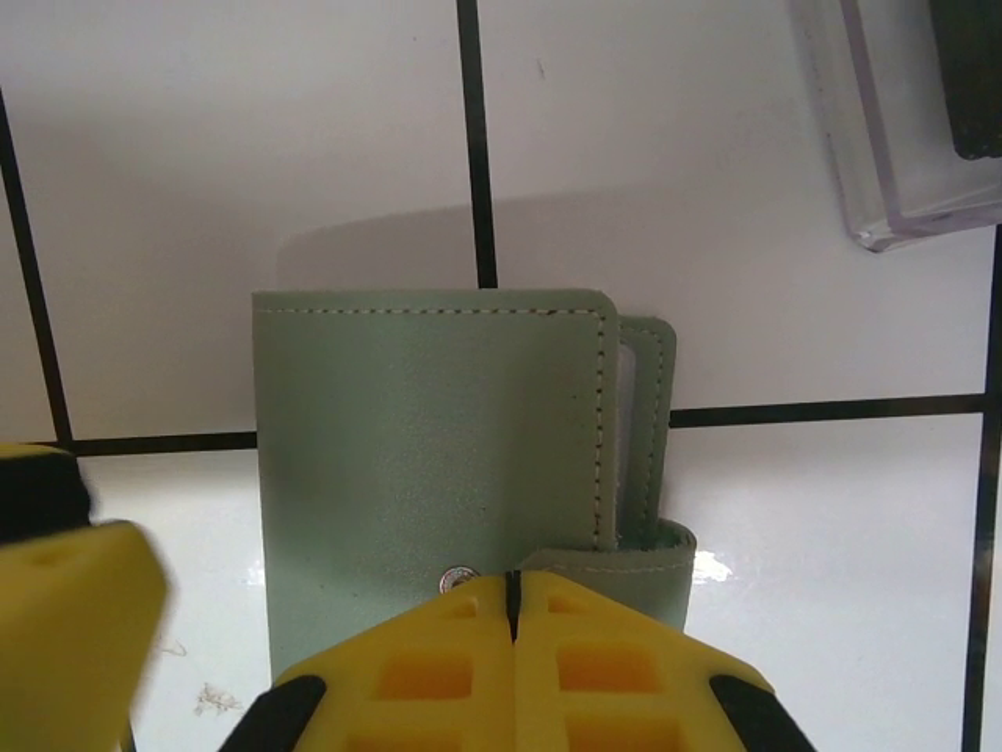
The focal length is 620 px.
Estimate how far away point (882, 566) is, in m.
0.130
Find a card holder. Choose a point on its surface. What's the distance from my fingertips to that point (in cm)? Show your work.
Where the fingertips would meet: pixel (514, 611), depth ≈ 9.3 cm
Card holder: pixel (436, 426), depth ≈ 10.5 cm
Forward = object depth − fingertip depth = 10.5 − 9.3 = 1.2 cm
Right of the fingertips ≈ -1.3 cm
Down from the fingertips ≈ -2.7 cm
Total distance = √(forward² + right² + down²) = √(1.2² + (-1.3)² + (-2.7)²) = 3.2 cm
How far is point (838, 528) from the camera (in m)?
0.130
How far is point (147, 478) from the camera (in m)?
0.140
